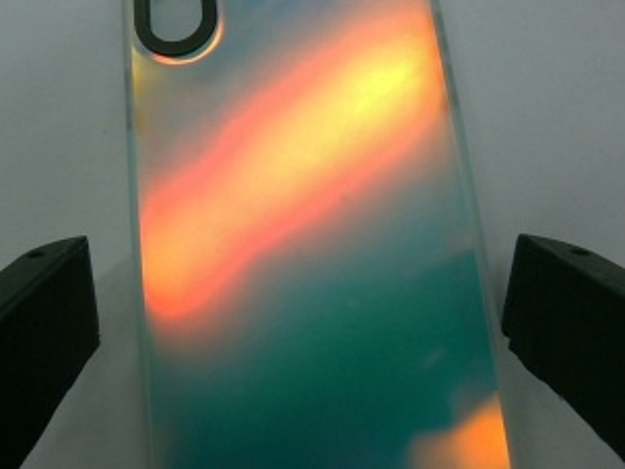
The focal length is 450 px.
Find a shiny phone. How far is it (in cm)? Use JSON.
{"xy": [302, 230], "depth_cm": 9.3}
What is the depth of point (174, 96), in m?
0.115
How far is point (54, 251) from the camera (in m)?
0.080
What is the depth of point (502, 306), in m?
0.091
